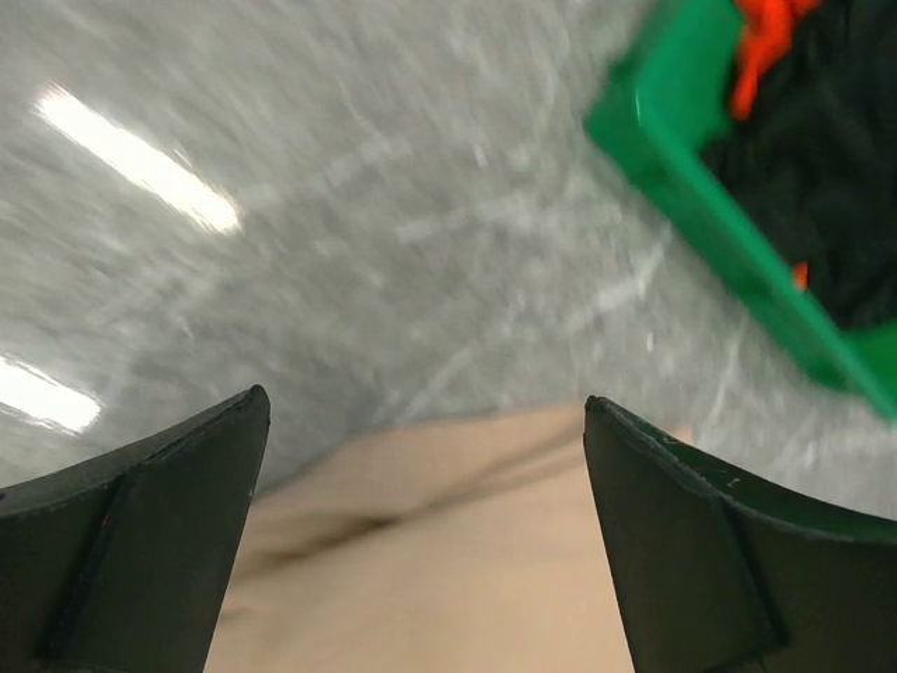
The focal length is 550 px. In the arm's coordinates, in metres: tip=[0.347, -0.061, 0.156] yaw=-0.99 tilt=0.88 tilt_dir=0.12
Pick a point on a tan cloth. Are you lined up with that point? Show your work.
Tan cloth: pixel (435, 550)
Spot straight below the gripper: (301, 343)
Offset right in the image ≈ 0.077 m
Offset up in the image ≈ -0.129 m
Image right, in the arm's axes = (cos(yaw), sin(yaw)) = (cos(-0.99), sin(-0.99)) = (0.549, -0.836)
Image up, in the arm's axes = (-sin(yaw), cos(yaw)) = (0.836, 0.549)
Move = offset right · image right + offset up · image up = 0.077 · (0.549, -0.836) + (-0.129) · (0.836, 0.549) = (-0.066, -0.135) m
New position = tip + move = (0.347, -0.061) + (-0.066, -0.135) = (0.281, -0.196) m
Length of the move = √((-0.066)² + (-0.135)²) = 0.150 m
Lined up (within 0.02 m)? 0.150 ≥ 0.02, so no
